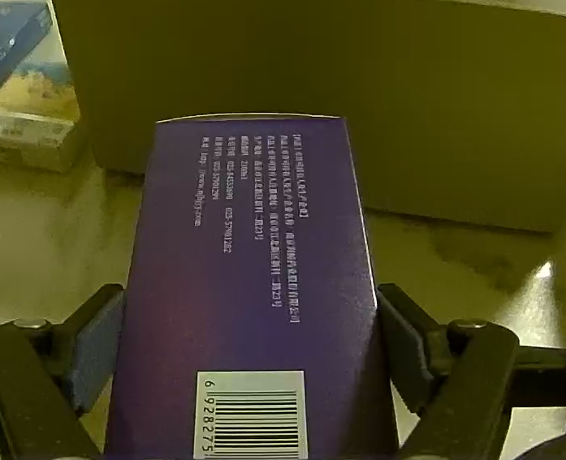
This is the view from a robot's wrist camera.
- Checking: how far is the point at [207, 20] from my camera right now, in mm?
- around 233 millimetres
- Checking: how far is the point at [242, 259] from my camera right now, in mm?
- around 124 millimetres
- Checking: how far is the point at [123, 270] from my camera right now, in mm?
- around 275 millimetres
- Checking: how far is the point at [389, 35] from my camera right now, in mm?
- around 221 millimetres
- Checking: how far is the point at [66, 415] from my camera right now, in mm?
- around 70 millimetres
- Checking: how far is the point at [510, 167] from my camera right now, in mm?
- around 256 millimetres
